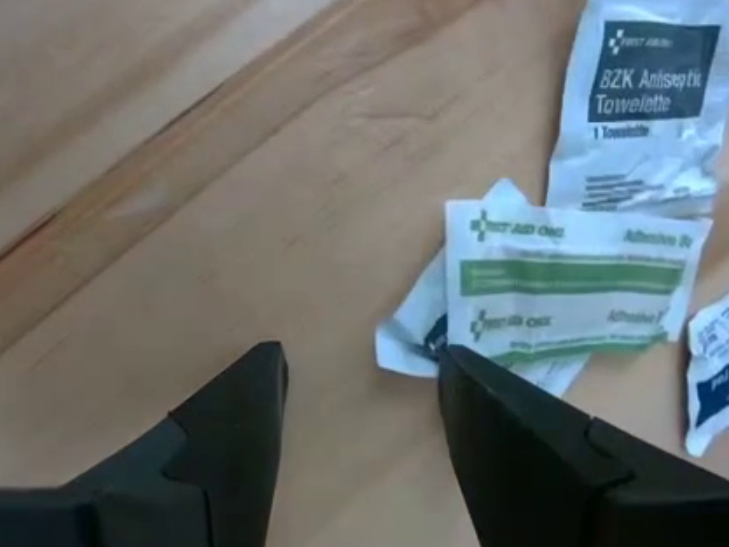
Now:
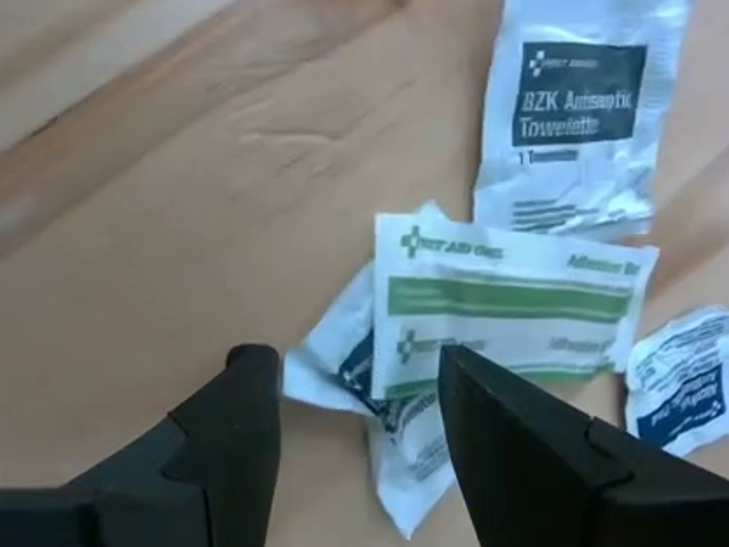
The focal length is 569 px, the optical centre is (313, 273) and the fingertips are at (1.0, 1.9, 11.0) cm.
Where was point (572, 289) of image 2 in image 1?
[629, 263]
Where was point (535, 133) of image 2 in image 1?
[610, 110]
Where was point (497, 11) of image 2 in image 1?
out of view
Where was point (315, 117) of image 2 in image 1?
[413, 101]
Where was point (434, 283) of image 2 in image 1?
[501, 264]
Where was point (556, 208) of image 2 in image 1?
[626, 183]
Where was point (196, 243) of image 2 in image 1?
[303, 223]
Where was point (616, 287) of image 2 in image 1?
[671, 259]
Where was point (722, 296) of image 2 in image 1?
out of view
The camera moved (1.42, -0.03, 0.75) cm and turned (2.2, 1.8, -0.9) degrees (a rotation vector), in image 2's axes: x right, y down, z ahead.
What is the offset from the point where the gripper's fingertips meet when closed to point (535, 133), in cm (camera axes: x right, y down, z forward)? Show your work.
Match in image 1: (610, 110)
Lens distortion: small
With the camera's turn undone = (610, 110) rotated by (-2.2, -1.8, 0.9) degrees = (587, 140)
Parallax in x = 587 - 535 = 52 px
Pixels from centre = 587 - 313 = 274 px
Depth = (focal length * move right - pixels from centre * move ahead) / parallax = (569 * 1.42 - 274 * 0.75) / 52 = (807.98 - 205.5) / 52 = 602.48 / 52 = 11.6 cm
Right of the camera = (x - centre x) * depth / focal length = (535 - 313) * 11.6 / 569 = 4.5 cm
Down from the camera = (y - centre y) * depth / focal length = (133 - 273) * 11.6 / 569 = -2.9 cm
Offset = (right, down, depth) - fingertips = (4.5, -2.9, 11.6) - (1.0, 1.9, 11.0) = (3.5, -4.8, 0.6) cm
Would closing now pinch that exact spot? no
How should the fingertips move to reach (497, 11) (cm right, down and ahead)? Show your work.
Match in image 1: out of view, so can't triangulate
Depth ~ 10.1 cm
Right of the camera = (x - centre x) * depth / focal length = (497 - 313) * 10.1 / 569 = 3.3 cm
Down from the camera = (y - centre y) * depth / focal length = (11 - 273) * 10.1 / 569 = -4.7 cm
Offset = (right, down, depth) - fingertips = (3.3, -4.7, 10.1) - (1.0, 1.9, 11.0) = (2.3, -6.6, -0.9) cm
Would closing now pinch that exact spot? no
